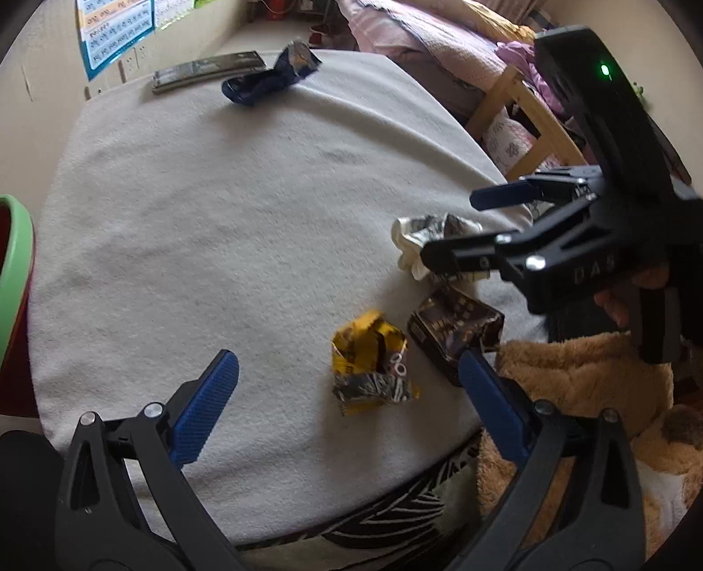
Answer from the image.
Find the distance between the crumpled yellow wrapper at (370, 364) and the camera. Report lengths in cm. 14.5
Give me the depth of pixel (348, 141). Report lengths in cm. 24.5
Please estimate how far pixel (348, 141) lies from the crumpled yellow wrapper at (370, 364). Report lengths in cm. 21.2
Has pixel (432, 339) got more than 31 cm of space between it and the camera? no
